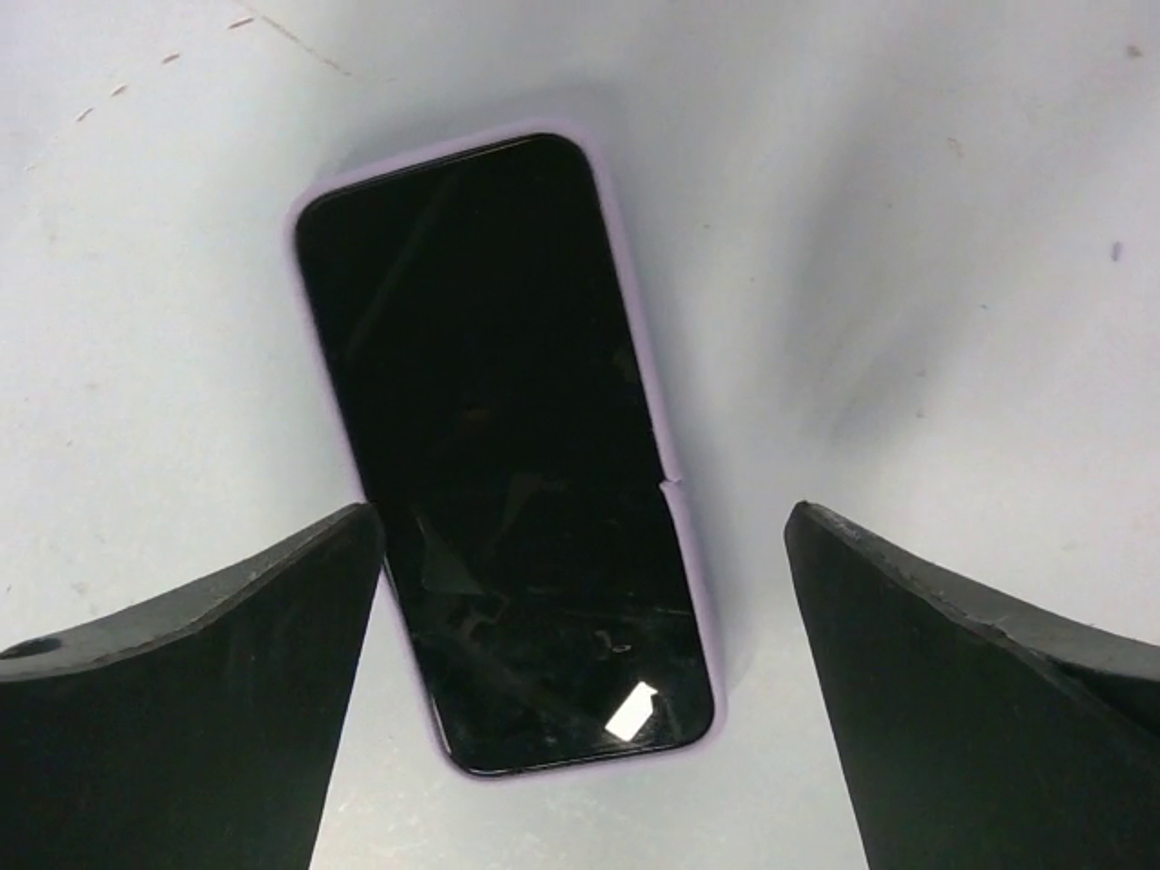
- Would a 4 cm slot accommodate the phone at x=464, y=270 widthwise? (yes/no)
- no
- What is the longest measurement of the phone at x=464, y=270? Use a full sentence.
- A ruler laid along the phone at x=464, y=270 would read about 15.4 cm.
